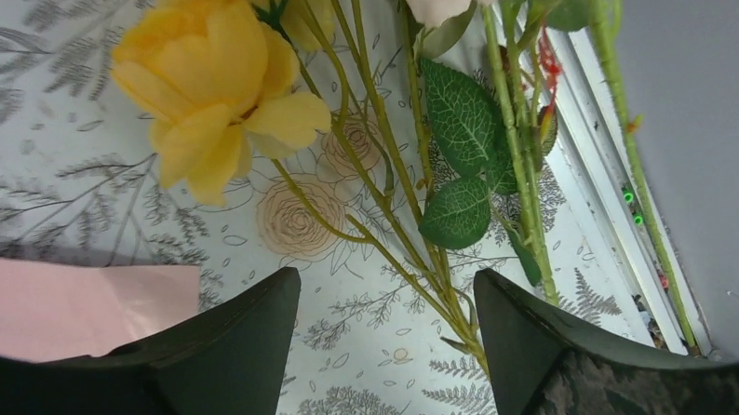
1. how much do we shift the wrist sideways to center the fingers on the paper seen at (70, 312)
Left by 137 mm
